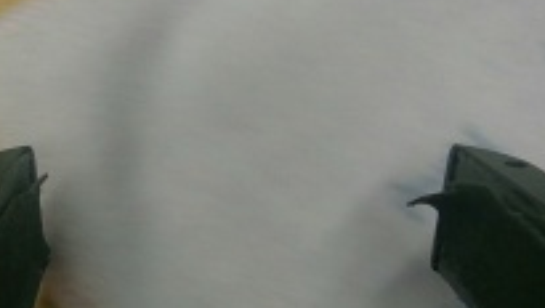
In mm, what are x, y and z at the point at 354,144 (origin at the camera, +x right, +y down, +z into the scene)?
(17, -2, 127)

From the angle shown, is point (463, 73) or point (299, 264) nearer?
point (299, 264)

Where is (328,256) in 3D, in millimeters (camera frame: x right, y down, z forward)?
(11, 20, 114)

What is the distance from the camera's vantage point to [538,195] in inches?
3.24

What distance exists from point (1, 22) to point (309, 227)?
0.086m

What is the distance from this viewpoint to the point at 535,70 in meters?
0.144

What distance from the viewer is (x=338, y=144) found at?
127mm

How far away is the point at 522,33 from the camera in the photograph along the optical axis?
14.9 cm

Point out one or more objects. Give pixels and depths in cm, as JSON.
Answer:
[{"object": "cloth", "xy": [328, 139], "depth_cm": 12.7}]

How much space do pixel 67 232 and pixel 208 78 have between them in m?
0.047

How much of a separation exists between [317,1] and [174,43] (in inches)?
1.47

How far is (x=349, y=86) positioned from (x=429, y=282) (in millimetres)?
47

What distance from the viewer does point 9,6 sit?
0.134 meters

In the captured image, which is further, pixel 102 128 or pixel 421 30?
pixel 421 30

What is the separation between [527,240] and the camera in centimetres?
7.9

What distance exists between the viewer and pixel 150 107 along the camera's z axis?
0.410 feet

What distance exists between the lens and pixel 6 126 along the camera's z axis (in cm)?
11.8

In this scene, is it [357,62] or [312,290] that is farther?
[357,62]
